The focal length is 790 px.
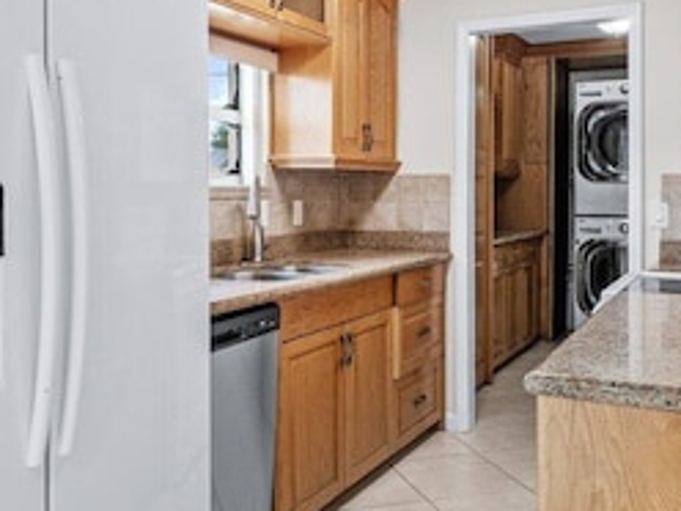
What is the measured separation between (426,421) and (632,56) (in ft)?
6.50

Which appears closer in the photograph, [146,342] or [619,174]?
[146,342]

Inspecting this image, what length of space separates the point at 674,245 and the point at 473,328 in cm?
109

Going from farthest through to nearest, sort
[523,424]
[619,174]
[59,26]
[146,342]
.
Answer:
[619,174] → [523,424] → [146,342] → [59,26]

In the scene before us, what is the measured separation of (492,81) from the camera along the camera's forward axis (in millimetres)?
5128

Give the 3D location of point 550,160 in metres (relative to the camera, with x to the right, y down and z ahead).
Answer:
(1.67, -0.77, 6.28)

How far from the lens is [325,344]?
2918 mm

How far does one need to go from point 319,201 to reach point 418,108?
714mm

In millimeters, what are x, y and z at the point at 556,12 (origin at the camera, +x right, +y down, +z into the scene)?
(1027, -1168, 3698)

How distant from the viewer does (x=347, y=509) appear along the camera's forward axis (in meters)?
3.14

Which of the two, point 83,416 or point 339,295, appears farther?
point 339,295

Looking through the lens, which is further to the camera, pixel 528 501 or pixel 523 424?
pixel 523 424

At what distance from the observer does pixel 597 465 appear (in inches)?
48.9

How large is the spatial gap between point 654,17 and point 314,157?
1662 millimetres

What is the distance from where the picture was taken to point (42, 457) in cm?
142

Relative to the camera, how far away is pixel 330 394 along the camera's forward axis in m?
2.99

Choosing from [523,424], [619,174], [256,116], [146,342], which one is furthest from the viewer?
[619,174]

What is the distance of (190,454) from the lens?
1.86 m

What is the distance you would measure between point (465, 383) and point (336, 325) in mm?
1339

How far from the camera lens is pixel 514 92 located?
228 inches

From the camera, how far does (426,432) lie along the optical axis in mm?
4016

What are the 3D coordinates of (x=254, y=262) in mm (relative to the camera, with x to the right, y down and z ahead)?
(-377, 20, 3412)

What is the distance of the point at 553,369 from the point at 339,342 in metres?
1.74
